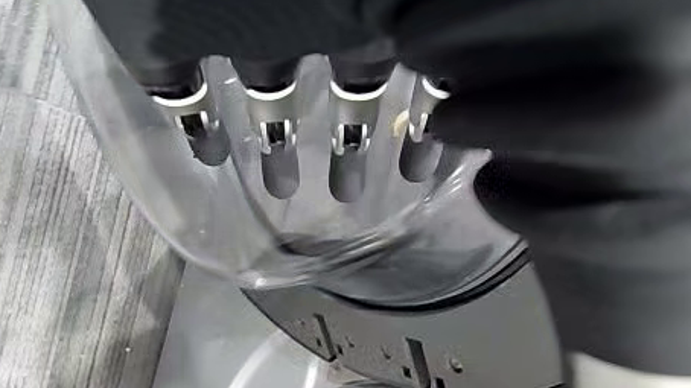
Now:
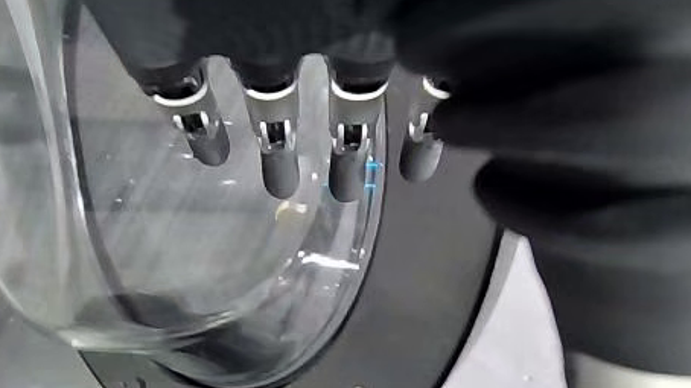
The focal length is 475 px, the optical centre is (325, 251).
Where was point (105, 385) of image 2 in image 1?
[283, 326]
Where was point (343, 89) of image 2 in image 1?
on the gripper
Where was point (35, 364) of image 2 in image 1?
[214, 321]
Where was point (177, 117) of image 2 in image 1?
on the gripper
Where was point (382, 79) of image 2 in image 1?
on the gripper
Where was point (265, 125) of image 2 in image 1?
on the gripper
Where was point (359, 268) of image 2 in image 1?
hidden
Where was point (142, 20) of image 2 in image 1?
on the gripper
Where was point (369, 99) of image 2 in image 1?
on the gripper
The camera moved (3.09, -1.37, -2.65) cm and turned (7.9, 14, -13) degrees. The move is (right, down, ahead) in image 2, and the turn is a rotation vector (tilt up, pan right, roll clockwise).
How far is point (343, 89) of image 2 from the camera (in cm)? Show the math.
In image 1: it moves with the camera, so can't triangulate
Depth by eye ≈ 12.7 cm
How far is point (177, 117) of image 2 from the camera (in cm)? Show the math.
In image 1: it moves with the camera, so can't triangulate
Depth by eye ≈ 14.1 cm
